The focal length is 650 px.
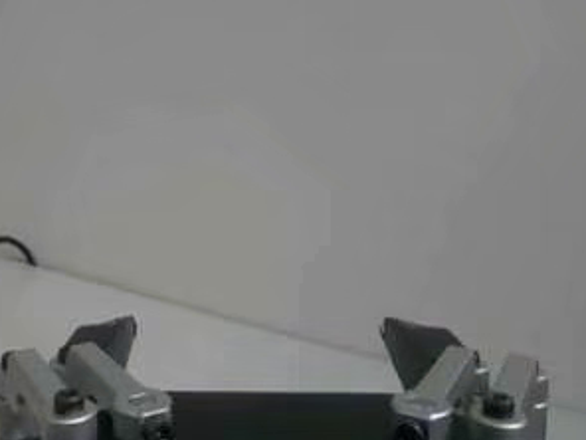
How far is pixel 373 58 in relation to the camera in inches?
20.48

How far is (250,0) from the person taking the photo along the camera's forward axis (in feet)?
1.77

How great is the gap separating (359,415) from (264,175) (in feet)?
1.35

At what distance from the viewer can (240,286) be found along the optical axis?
591mm

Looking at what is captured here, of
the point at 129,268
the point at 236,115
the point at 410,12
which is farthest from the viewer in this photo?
the point at 129,268

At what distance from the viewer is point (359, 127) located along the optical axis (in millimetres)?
534

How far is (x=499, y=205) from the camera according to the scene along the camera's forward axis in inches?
20.48

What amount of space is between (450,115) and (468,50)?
0.05 meters

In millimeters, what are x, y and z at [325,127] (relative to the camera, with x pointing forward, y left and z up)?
(541, -26, 77)

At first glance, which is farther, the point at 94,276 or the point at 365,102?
the point at 94,276

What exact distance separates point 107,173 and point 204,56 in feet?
0.48

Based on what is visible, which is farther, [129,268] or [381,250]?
[129,268]

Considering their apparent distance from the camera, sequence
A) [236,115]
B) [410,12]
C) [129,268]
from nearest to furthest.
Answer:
[410,12] → [236,115] → [129,268]

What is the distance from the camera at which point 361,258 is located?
0.56 meters

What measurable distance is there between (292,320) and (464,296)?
0.15m

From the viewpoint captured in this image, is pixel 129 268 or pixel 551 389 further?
pixel 129 268

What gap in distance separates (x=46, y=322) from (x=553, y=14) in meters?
0.46

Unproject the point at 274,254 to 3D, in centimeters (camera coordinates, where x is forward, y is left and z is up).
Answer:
(57.6, 1.8, -3.0)

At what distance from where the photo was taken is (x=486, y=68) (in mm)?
500

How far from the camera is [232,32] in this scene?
54.9cm

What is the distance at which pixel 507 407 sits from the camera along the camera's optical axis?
0.16 metres

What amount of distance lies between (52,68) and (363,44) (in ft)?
0.98

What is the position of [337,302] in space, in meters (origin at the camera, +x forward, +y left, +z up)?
(0.570, -0.037, -0.070)
